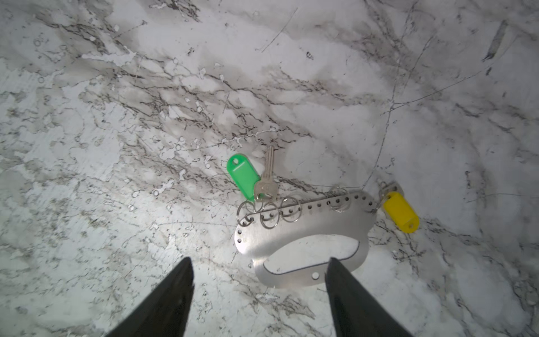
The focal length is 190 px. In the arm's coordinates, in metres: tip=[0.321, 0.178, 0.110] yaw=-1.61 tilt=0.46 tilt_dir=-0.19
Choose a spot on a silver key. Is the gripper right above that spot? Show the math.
Silver key: pixel (266, 187)
Going straight down, the gripper lands at: (251, 212)
Error right in the picture ≈ 0.015 m
Error up in the picture ≈ 0.024 m
Picture right, in the arm's axes = (cos(yaw), sin(yaw)) = (cos(-1.61), sin(-1.61)) = (-0.039, -0.999)
Picture up, in the arm's axes = (-sin(yaw), cos(yaw)) = (0.999, -0.039)
Move = error right * picture right + error up * picture up = 0.015 * (-0.039, -0.999) + 0.024 * (0.999, -0.039) = (0.023, -0.016) m
Target = tip + move = (0.321, 0.178) + (0.023, -0.016) = (0.344, 0.162) m
Distance to move = sqrt(0.023^2 + (-0.016)^2) = 0.028 m
Lined up (within 0.02 m)? 0.028 >= 0.02, so no
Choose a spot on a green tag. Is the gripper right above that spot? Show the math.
Green tag: pixel (240, 169)
Going straight down, the gripper lands at: (251, 212)
Error right in the picture ≈ -0.012 m
Error up in the picture ≈ 0.042 m
Picture right, in the arm's axes = (cos(yaw), sin(yaw)) = (cos(-1.61), sin(-1.61)) = (-0.039, -0.999)
Picture up, in the arm's axes = (-sin(yaw), cos(yaw)) = (0.999, -0.039)
Move = error right * picture right + error up * picture up = -0.012 * (-0.039, -0.999) + 0.042 * (0.999, -0.039) = (0.042, 0.010) m
Target = tip + move = (0.321, 0.178) + (0.042, 0.010) = (0.363, 0.188) m
Distance to move = sqrt(0.042^2 + 0.010^2) = 0.043 m
Lined up (within 0.02 m)? 0.043 >= 0.02, so no
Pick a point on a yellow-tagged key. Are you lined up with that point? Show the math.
Yellow-tagged key: pixel (397, 207)
Going straight down, the gripper lands at: (251, 212)
Error right in the picture ≈ 0.152 m
Error up in the picture ≈ 0.004 m
Picture right, in the arm's axes = (cos(yaw), sin(yaw)) = (cos(-1.61), sin(-1.61)) = (-0.039, -0.999)
Picture up, in the arm's axes = (-sin(yaw), cos(yaw)) = (0.999, -0.039)
Move = error right * picture right + error up * picture up = 0.152 * (-0.039, -0.999) + 0.004 * (0.999, -0.039) = (-0.002, -0.152) m
Target = tip + move = (0.321, 0.178) + (-0.002, -0.152) = (0.319, 0.026) m
Distance to move = sqrt((-0.002)^2 + (-0.152)^2) = 0.152 m
Lined up (within 0.02 m)? 0.152 >= 0.02, so no
